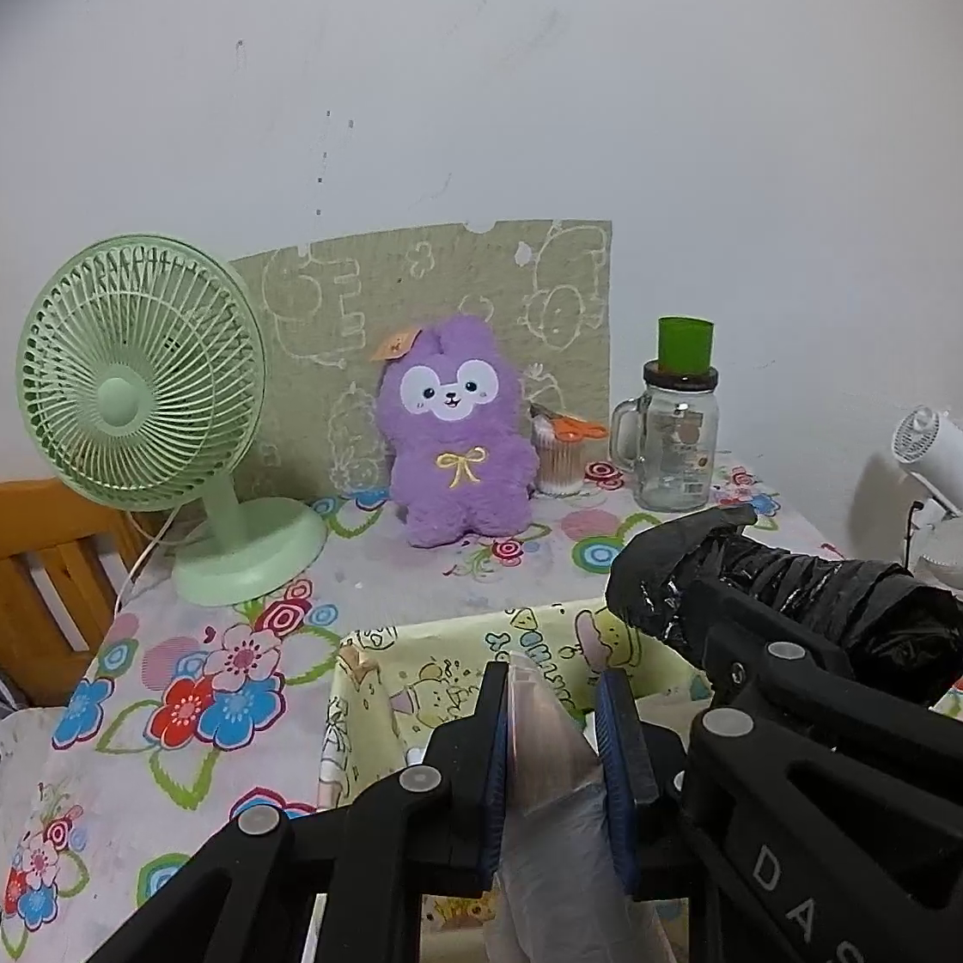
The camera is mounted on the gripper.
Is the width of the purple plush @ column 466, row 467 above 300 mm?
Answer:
Nope
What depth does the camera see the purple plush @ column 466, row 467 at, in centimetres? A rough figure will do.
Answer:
About 45 cm
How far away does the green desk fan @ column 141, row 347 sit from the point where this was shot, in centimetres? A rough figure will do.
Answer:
About 25 cm
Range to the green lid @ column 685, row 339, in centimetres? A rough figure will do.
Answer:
About 44 cm
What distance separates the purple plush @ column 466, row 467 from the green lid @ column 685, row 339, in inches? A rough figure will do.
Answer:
About 9 in
